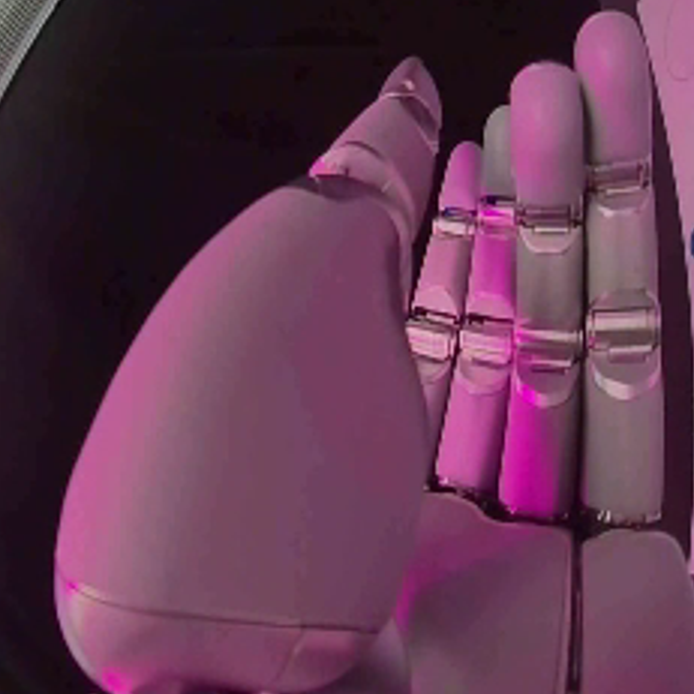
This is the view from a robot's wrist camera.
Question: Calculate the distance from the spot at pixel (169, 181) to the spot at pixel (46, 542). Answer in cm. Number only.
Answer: 67.6

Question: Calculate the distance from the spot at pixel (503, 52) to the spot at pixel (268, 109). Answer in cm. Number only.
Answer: 48.3

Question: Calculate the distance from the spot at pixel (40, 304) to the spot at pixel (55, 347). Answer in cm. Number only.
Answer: 10.8

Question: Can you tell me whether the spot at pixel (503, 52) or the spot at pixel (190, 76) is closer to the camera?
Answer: spot at pixel (503, 52)

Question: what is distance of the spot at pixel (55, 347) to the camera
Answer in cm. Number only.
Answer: 76.3

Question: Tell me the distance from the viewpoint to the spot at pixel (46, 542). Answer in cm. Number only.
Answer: 70.6

